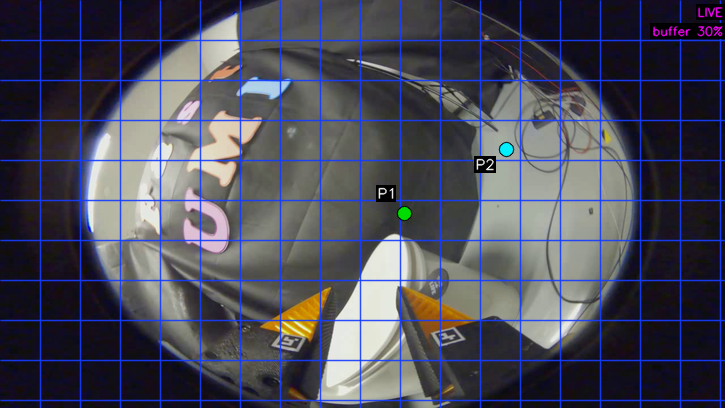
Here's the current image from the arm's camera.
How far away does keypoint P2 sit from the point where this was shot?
About 21.0 in.
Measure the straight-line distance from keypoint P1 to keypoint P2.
About 20.8 in.
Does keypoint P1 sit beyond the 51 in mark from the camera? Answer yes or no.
No.
